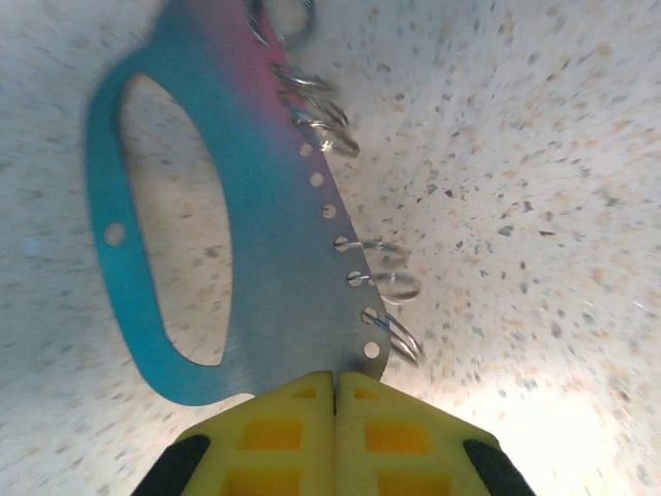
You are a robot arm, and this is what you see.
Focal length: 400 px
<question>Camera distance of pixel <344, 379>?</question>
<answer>8.5 centimeters</answer>
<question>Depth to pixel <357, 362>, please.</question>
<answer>13.2 centimeters</answer>
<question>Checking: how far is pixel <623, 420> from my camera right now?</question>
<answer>12.0 centimeters</answer>
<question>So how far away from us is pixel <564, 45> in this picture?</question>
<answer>12.3 centimeters</answer>
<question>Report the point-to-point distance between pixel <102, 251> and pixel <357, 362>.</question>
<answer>10.0 centimeters</answer>
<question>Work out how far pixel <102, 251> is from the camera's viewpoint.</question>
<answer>14.6 centimeters</answer>
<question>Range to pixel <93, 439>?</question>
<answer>14.6 centimeters</answer>
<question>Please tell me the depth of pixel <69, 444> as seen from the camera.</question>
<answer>14.8 centimeters</answer>
